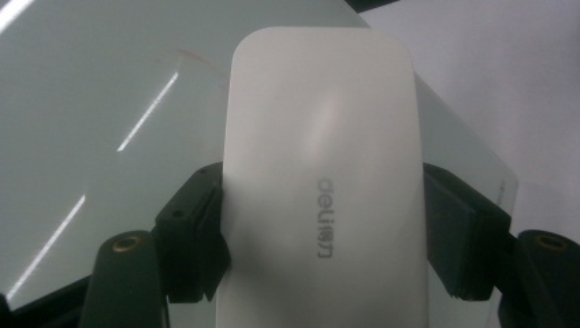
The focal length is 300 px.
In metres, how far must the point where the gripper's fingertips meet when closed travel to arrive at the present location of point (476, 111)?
0.22

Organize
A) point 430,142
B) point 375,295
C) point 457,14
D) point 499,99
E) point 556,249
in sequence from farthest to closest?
point 457,14 > point 499,99 > point 430,142 > point 375,295 > point 556,249

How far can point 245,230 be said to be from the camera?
0.282 ft

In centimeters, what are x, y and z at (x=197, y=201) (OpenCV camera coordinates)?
(-2.3, 0.9, 7.5)

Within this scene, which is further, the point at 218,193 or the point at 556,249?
the point at 218,193

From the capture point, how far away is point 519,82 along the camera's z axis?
24.9 cm

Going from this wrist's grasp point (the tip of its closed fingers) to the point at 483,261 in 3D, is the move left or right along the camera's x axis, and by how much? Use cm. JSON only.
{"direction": "right", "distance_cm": 3.6}

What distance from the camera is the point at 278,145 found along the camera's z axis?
0.297 ft

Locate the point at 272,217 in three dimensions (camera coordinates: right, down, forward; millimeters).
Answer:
(-5, 15, 86)

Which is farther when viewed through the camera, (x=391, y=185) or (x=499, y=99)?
(x=499, y=99)

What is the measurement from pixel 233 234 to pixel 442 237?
2.29 inches

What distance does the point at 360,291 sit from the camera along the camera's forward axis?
81mm

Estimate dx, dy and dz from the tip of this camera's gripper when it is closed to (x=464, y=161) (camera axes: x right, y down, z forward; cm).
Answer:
(9.6, -0.9, 6.6)

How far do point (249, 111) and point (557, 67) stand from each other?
0.28m

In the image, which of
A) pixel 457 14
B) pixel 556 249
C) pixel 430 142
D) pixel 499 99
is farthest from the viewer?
pixel 457 14

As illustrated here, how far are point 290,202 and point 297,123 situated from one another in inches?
0.96

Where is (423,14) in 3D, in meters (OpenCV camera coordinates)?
(0.176, -0.199, 0.390)

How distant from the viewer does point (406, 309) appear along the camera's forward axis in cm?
8.1

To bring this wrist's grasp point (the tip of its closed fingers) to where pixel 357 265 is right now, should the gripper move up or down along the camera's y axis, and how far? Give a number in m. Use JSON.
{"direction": "down", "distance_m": 0.021}

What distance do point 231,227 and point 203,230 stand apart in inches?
0.59

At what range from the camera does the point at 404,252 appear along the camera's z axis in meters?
0.08

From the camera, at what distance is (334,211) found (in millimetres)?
85

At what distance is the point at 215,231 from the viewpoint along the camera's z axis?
0.265 feet

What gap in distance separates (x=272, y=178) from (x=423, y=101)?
12.1cm

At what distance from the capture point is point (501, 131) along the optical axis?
233 millimetres

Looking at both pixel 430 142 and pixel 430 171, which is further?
pixel 430 142

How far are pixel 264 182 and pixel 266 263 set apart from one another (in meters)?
0.02
